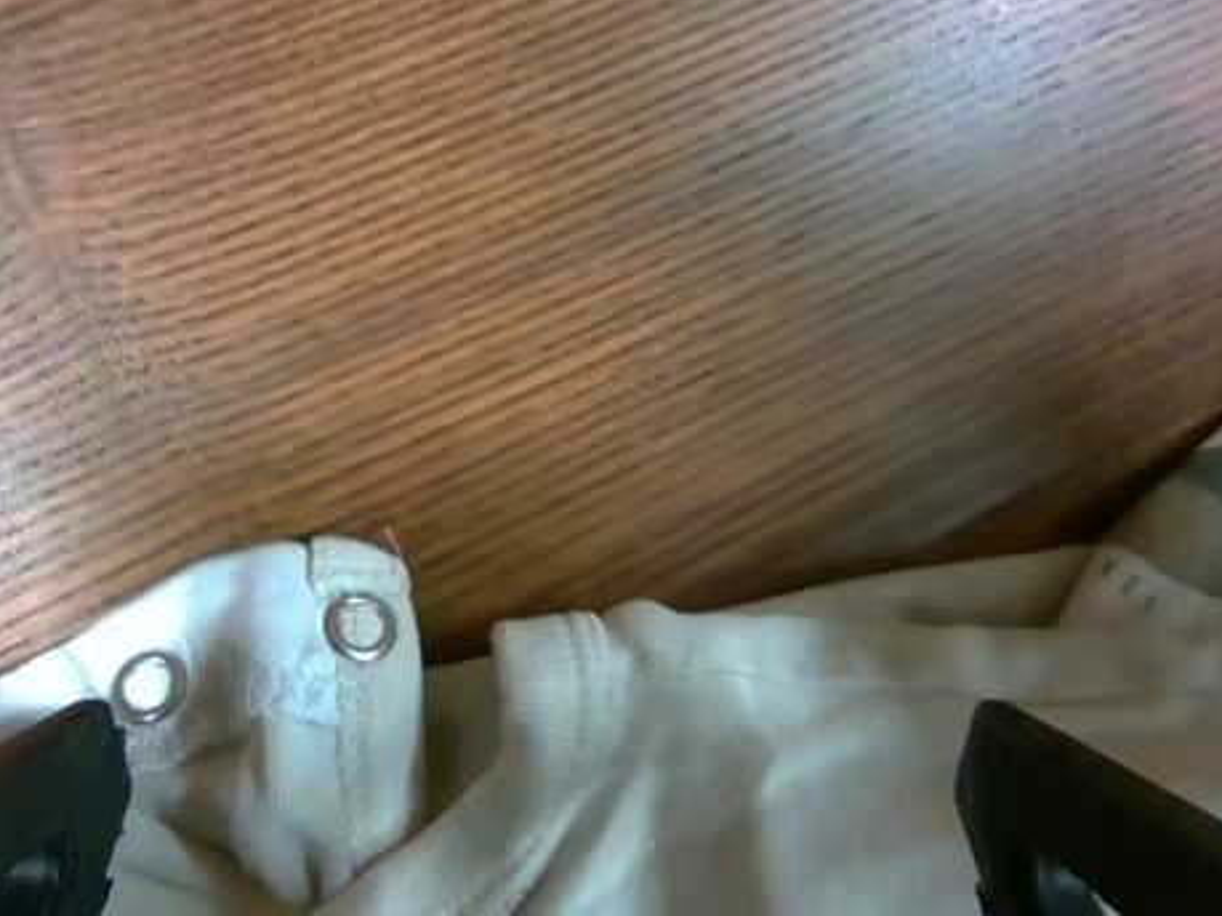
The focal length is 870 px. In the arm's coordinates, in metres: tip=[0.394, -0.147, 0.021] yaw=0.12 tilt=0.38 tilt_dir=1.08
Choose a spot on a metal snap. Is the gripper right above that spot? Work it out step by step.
Metal snap: at (355, 613)
Going straight down, the gripper lands at: (499, 650)
Gap right in the image: about -0.019 m
Gap up in the image: about 0.006 m
Image right, in the arm's axes = (cos(yaw), sin(yaw)) = (cos(0.12), sin(0.12)) = (0.993, 0.120)
Image up, in the arm's axes = (-sin(yaw), cos(yaw)) = (-0.120, 0.993)
Move = gap right * image right + gap up * image up = -0.019 * (0.993, 0.120) + 0.006 * (-0.120, 0.993) = (-0.020, 0.004) m
Goal = tip + move = (0.394, -0.147) + (-0.020, 0.004) = (0.374, -0.143) m
Distance to move = sqrt((-0.020)^2 + 0.004^2) = 0.02040 m
Lined up (within 0.02 m)? 0.02040 >= 0.02, so no
